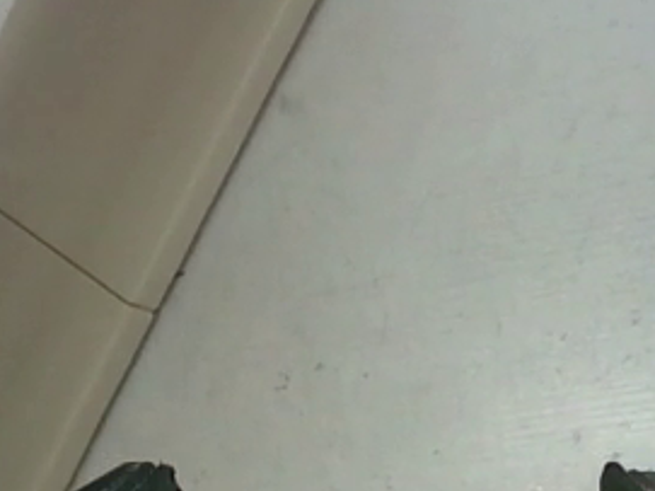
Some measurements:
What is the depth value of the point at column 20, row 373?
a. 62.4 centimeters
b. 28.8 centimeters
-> a
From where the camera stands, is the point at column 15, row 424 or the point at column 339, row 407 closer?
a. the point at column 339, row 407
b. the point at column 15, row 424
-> a
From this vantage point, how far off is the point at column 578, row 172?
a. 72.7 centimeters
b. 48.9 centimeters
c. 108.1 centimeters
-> b
